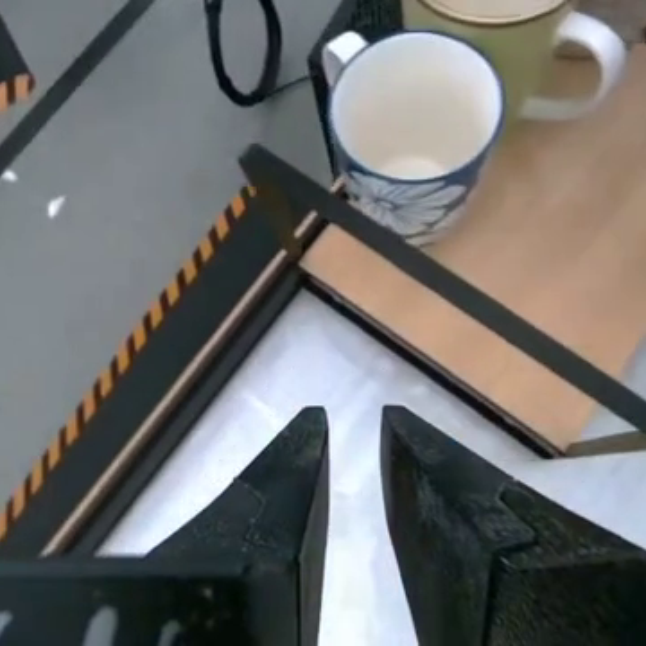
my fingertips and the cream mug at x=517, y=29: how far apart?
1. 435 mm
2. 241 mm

2.

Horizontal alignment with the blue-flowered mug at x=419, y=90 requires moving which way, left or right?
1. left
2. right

2.

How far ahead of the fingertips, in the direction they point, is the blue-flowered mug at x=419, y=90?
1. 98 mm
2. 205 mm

2.

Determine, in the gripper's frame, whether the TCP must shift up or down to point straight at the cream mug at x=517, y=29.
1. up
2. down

1.

